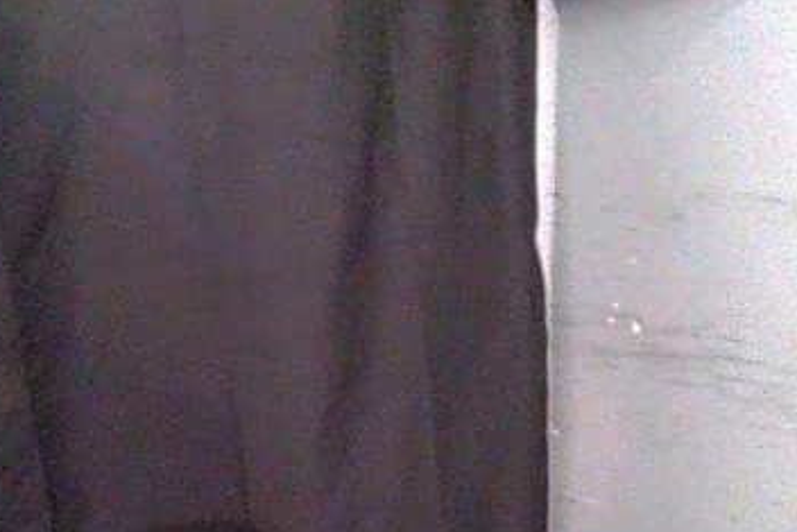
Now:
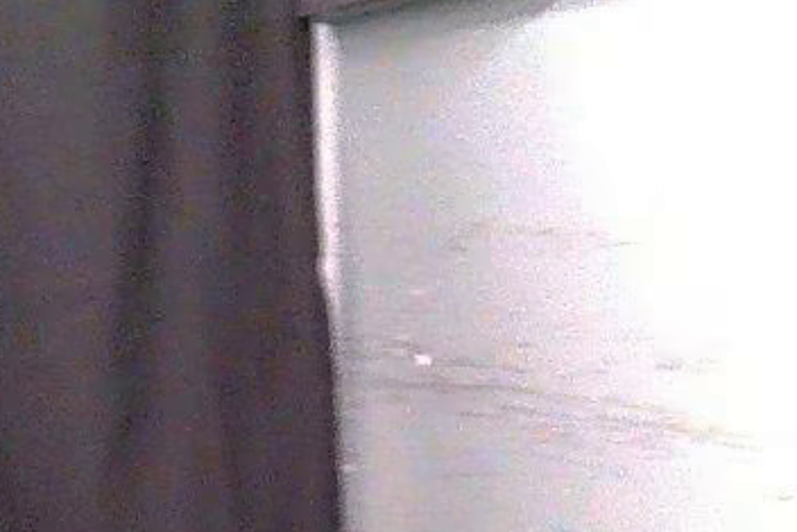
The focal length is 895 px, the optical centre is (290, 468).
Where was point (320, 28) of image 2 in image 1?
[542, 0]
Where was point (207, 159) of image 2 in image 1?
[428, 134]
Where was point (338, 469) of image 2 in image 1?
[545, 433]
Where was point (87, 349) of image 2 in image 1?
[311, 315]
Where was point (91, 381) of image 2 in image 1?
[314, 344]
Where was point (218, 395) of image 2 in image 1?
[430, 358]
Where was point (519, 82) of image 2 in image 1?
[751, 46]
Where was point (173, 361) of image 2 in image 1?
[389, 326]
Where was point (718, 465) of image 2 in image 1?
out of view
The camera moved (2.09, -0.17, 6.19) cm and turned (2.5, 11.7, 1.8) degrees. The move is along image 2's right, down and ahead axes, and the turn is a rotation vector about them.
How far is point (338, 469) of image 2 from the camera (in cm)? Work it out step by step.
Same point in image 1: (545, 433)
Lens distortion: small
With the camera's turn undone = (545, 433) rotated by (-2.5, -11.7, -1.8) degrees = (355, 468)
Disparity in x = 355 − 338 = 17 px
Pixels from centre = 355 − 290 = 65 px
Depth = (focal length × move right − pixels from centre × move ahead) ÷ disparity = (895 × 2.09 − 65 × 6.19) ÷ 17 = (1870.55 − 402.35) ÷ 17 = 1468.2 ÷ 17 = 86.4 cm
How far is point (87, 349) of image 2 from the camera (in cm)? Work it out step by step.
Same point in image 1: (311, 315)
Lens distortion: small
With the camera's turn undone = (311, 315) rotated by (-2.5, -11.7, -1.8) degrees = (123, 355)
Disparity in x = 123 − 87 = 36 px
Pixels from centre = 123 − 290 = -167 px
Depth = (focal length × move right − pixels from centre × move ahead) ÷ disparity = (895 × 2.09 − (-167) × 6.19) ÷ 36 = (1870.55 − (-1033.73)) ÷ 36 = 2904.28 ÷ 36 = 80.7 cm
